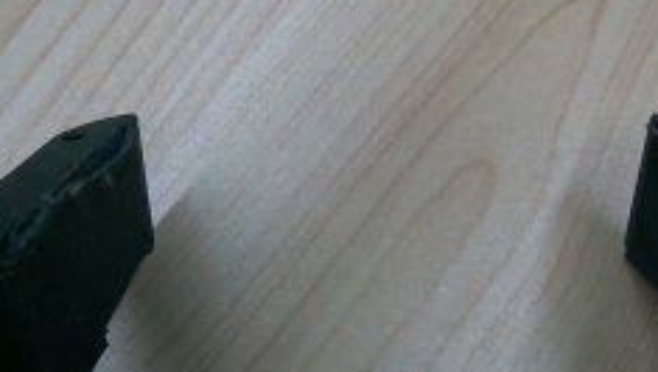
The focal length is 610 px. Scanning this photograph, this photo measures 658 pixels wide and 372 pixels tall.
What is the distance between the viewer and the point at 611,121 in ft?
0.358

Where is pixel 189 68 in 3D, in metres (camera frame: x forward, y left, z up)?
(0.116, 0.026, 0.022)

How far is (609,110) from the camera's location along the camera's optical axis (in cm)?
11.0

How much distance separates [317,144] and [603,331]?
0.185ft

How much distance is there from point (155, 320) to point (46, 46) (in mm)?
59

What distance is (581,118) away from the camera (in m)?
0.110

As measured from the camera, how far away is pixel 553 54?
0.115 meters

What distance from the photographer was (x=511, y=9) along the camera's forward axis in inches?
4.69

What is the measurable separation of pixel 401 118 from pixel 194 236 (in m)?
0.042

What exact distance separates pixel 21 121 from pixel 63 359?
5.9 cm

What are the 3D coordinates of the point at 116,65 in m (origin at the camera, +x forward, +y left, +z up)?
(0.117, 0.040, 0.023)

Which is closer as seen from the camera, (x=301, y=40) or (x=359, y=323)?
(x=359, y=323)

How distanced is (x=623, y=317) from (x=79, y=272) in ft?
0.264

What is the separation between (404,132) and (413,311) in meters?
0.032

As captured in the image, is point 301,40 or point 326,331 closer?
point 326,331

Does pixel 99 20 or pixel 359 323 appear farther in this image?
pixel 99 20

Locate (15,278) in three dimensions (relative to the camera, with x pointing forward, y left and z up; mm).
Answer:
(62, 31, -9)

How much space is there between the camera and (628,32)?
117mm

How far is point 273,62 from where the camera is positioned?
0.116 metres

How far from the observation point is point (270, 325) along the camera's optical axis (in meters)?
0.097

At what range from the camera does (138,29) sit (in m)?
0.120
